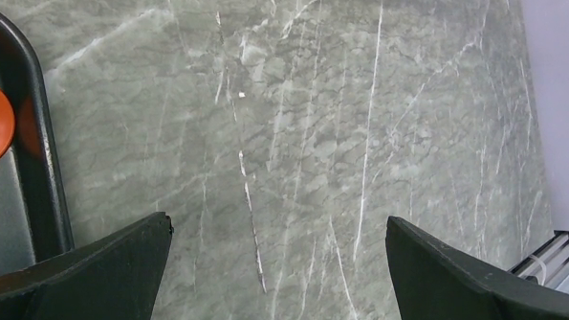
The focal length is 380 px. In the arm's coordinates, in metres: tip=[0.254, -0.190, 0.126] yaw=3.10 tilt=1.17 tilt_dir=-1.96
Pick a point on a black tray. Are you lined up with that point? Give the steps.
Black tray: at (29, 224)
Spot straight below the gripper: (171, 227)
Offset right in the picture ≈ -0.076 m
Offset up in the picture ≈ -0.001 m
Picture right, in the arm's axes = (cos(yaw), sin(yaw)) = (cos(3.10), sin(3.10)) = (-0.999, 0.042)
Picture up, in the arm's axes = (-sin(yaw), cos(yaw)) = (-0.042, -0.999)
Move = offset right · picture right + offset up · picture up = -0.076 · (-0.999, 0.042) + (-0.001) · (-0.042, -0.999) = (0.076, -0.002) m
New position = tip + move = (0.254, -0.190) + (0.076, -0.002) = (0.330, -0.192) m
Distance to move = √(0.076² + (-0.002)²) = 0.076 m
Lined up (within 0.02 m)? 0.076 ≥ 0.02, so no
